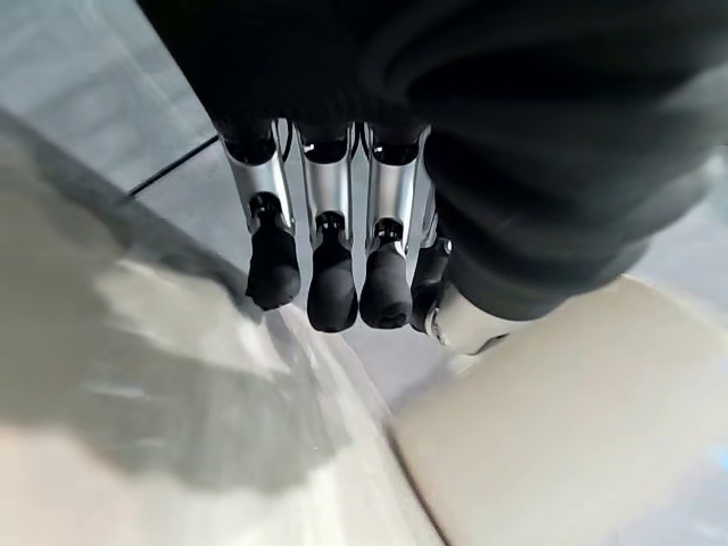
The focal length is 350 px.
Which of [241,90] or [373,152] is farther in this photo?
[373,152]

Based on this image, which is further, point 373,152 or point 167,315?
point 373,152

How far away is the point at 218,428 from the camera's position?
0.214ft

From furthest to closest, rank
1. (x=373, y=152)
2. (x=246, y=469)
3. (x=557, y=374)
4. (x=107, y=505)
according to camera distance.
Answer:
1. (x=557, y=374)
2. (x=373, y=152)
3. (x=246, y=469)
4. (x=107, y=505)

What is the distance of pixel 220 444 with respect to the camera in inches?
2.48

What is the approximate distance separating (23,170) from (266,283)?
3.31 inches

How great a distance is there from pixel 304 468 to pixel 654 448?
0.218 m

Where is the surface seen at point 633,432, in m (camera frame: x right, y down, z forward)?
(0.151, 0.080, 0.206)

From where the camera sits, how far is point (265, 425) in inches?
3.18

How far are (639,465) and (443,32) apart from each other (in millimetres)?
249

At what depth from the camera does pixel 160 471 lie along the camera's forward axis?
0.170ft

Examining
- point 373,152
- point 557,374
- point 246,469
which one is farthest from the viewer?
point 557,374

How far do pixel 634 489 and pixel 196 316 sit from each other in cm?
24.4

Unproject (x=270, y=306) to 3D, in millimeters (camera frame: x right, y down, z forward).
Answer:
(-35, 4, 120)

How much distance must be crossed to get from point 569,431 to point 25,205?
0.250 meters

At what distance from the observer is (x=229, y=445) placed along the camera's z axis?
0.065 metres

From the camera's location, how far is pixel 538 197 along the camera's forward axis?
5.7 centimetres

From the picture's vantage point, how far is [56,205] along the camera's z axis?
0.233ft

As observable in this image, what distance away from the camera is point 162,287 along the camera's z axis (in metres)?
0.082

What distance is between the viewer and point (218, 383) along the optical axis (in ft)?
0.241

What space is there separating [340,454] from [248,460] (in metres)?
0.053

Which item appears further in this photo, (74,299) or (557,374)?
(557,374)

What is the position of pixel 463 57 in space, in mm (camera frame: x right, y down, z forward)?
(12, -32, 47)
